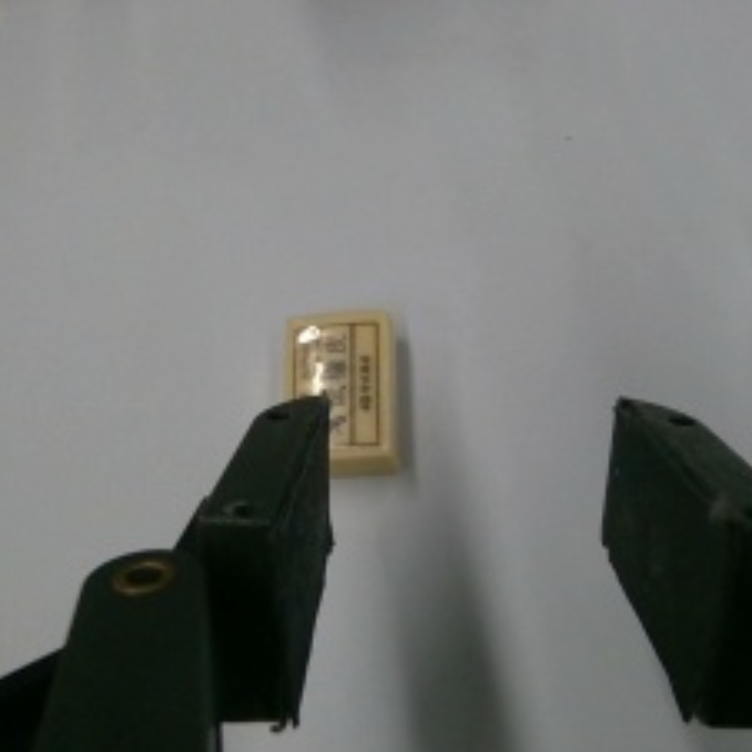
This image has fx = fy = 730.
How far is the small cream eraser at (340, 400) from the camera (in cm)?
15.6
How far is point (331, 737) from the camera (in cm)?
13.5
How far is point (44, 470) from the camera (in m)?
0.163
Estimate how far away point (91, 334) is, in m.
0.176
